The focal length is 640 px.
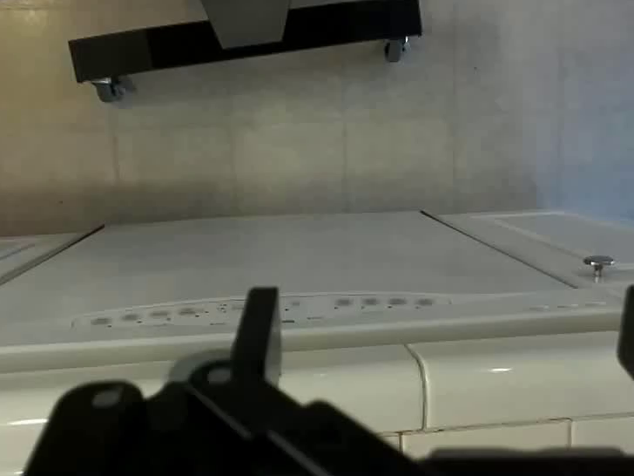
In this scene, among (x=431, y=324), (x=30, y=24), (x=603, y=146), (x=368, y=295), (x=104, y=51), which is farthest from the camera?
(x=603, y=146)

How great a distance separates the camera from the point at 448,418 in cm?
39.4

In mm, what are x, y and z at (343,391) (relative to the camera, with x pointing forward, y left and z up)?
(387, -16, -93)

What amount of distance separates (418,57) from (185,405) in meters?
1.204

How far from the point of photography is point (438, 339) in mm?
431

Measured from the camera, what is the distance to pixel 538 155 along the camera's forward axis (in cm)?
127.9

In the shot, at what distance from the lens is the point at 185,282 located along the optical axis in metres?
0.658

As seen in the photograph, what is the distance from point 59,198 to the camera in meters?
1.240

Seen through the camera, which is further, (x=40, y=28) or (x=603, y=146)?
(x=603, y=146)

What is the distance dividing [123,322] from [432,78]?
0.908 metres

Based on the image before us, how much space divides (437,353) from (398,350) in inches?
1.03

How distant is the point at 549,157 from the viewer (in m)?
1.281

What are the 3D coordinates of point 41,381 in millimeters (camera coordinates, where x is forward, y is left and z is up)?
(397, 169, -88)

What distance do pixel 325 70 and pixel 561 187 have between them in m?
0.534

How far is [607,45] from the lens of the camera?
4.122 ft

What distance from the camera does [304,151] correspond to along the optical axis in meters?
1.247

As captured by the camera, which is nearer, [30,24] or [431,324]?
[431,324]

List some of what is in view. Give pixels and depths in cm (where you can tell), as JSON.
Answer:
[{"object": "tiled countertop", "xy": [518, 389], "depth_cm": 39.6}, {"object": "dishwasher", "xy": [310, 253]}]
